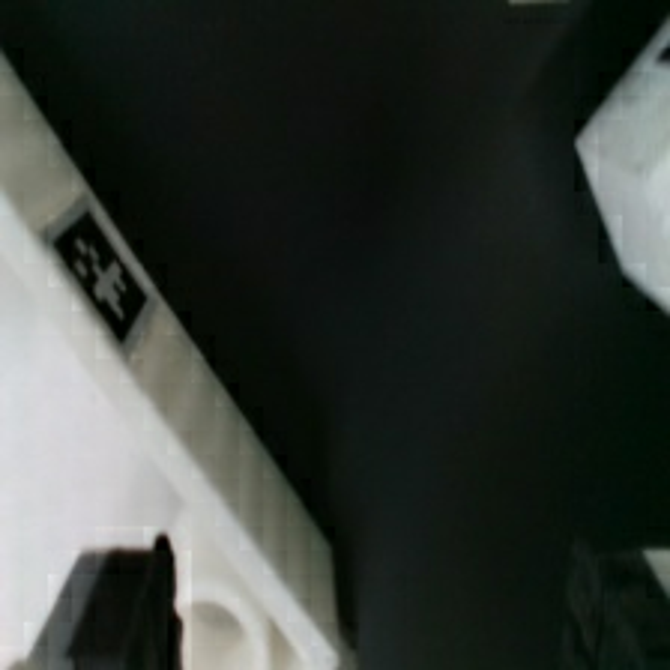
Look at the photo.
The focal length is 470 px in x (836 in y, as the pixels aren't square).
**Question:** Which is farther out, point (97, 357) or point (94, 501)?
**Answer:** Point (94, 501) sits farther back.

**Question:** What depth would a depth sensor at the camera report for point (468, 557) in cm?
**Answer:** Roughly 16.7 centimeters.

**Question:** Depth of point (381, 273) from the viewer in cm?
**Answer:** I'd say 14.3 centimeters.

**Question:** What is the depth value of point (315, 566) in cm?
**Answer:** 14.8 centimeters from the camera.

